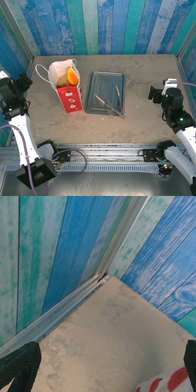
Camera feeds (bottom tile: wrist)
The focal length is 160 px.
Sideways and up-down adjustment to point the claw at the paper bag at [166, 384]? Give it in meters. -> 0.094 metres to the right and 0.190 metres down.
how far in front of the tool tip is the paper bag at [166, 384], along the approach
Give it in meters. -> 0.104 metres.
